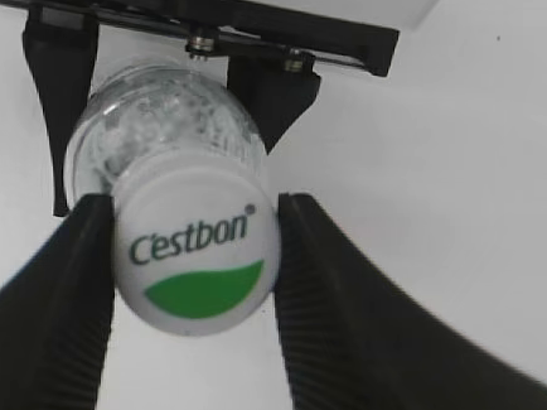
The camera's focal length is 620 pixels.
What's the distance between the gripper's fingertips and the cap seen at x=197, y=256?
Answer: 0.5 inches.
